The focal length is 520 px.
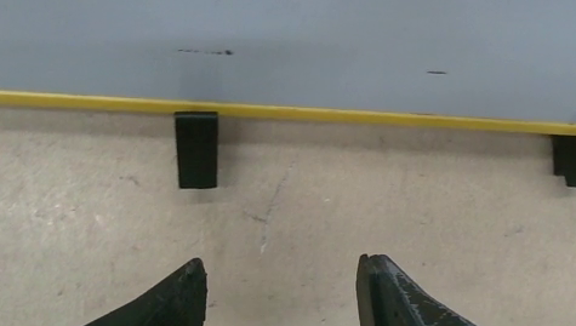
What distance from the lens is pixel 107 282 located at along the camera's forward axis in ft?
0.600

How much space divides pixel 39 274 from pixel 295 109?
0.339 feet

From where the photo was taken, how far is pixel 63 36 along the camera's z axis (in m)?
0.137

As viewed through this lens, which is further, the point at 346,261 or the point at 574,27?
the point at 346,261

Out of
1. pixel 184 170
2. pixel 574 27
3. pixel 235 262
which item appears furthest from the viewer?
pixel 235 262

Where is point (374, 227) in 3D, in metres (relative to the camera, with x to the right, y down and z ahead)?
(0.033, 0.025, 0.198)

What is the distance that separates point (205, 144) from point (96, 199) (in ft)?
0.165

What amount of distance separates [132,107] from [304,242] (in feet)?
0.254

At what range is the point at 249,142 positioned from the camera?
194 mm

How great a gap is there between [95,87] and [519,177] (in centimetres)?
16.2

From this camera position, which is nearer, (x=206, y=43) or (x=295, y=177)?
(x=206, y=43)

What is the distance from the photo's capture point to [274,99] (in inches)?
6.47

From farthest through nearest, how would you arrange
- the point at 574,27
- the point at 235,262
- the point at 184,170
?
the point at 235,262
the point at 184,170
the point at 574,27

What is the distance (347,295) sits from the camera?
19.5 cm

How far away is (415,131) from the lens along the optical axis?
0.665 feet

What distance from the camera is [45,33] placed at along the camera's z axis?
13.5 centimetres

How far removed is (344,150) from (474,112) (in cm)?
5.0

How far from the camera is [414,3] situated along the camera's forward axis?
13.0 centimetres

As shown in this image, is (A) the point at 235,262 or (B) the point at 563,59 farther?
(A) the point at 235,262

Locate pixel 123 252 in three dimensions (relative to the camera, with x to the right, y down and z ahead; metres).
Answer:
(-0.057, 0.031, 0.184)

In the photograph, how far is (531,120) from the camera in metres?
0.178

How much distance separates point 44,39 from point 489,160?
16.2 centimetres

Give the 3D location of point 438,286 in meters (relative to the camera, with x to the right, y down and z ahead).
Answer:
(0.059, 0.049, 0.200)
